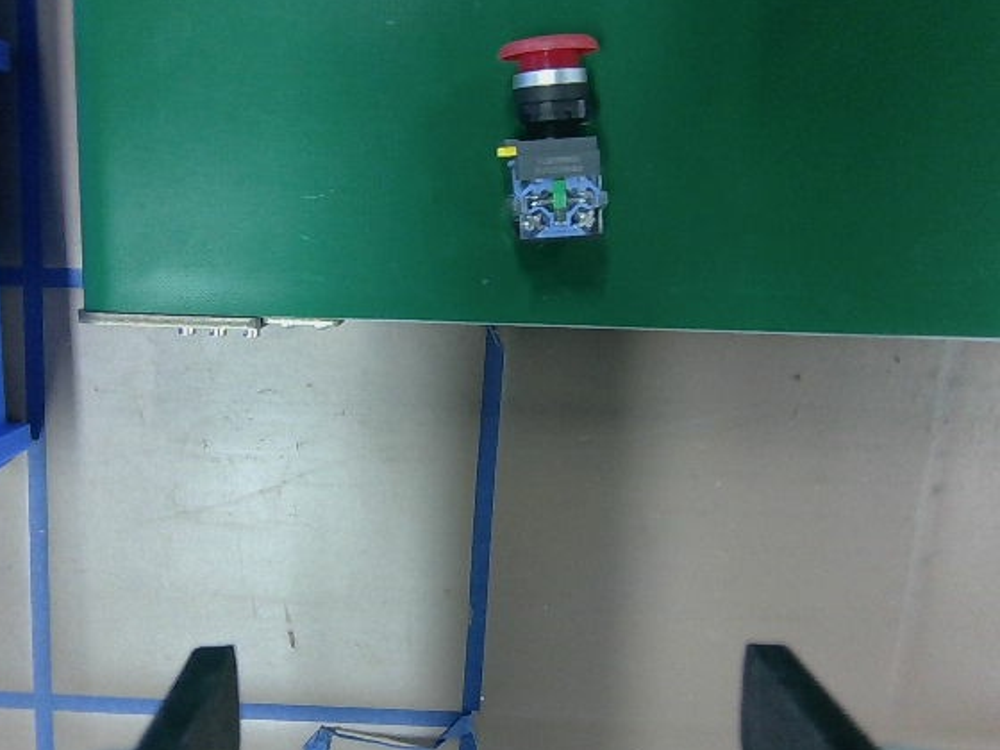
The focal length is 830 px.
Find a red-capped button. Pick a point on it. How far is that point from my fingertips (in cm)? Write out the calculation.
Where the fingertips would meet: pixel (497, 661), depth ≈ 16.0 cm
Red-capped button: pixel (558, 49), depth ≈ 34.2 cm
Forward = object depth - fingertip depth = 34.2 - 16.0 = 18.2 cm
Right of the fingertips ≈ 3.9 cm
Down from the fingertips ≈ -18.8 cm
Total distance = √(forward² + right² + down²) = √(18.2² + 3.9² + (-18.8)²) = 26.5 cm
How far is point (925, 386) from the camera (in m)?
0.44
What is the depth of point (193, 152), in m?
0.35
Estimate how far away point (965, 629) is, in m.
0.46
